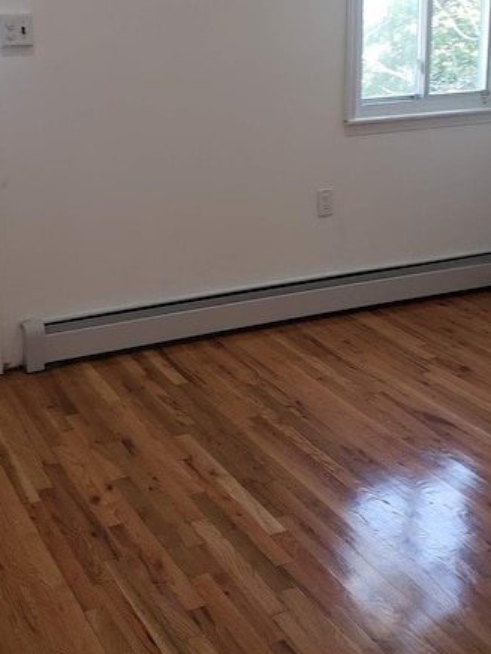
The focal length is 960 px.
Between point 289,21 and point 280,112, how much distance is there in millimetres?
393

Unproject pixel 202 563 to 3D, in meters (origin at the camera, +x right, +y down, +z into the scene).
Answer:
(-0.11, 0.62, 2.63)

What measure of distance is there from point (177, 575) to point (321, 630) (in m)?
0.42

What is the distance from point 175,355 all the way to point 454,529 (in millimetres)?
1585

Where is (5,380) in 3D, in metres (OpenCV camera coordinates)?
(-0.94, 0.20, 3.79)

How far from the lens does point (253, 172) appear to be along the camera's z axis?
4126mm

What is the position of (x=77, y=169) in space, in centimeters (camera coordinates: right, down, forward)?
(-67, -63, 378)

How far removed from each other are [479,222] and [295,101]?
1.25 m

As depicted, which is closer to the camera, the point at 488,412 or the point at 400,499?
the point at 400,499

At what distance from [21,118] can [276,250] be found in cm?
128

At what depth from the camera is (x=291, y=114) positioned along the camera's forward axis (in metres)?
4.13

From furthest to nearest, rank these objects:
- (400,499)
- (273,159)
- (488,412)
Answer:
(273,159), (488,412), (400,499)

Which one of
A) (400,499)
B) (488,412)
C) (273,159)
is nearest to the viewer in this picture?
(400,499)

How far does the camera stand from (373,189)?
14.5ft

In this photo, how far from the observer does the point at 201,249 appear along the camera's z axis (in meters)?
4.12

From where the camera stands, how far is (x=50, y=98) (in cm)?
365

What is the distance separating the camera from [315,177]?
14.0ft

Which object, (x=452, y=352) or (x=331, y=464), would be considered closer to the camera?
(x=331, y=464)

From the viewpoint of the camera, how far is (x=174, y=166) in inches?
156

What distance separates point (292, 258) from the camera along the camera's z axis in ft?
14.2

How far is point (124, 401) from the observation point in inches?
142

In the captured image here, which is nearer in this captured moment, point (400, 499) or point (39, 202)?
point (400, 499)

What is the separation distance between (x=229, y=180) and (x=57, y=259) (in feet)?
2.65
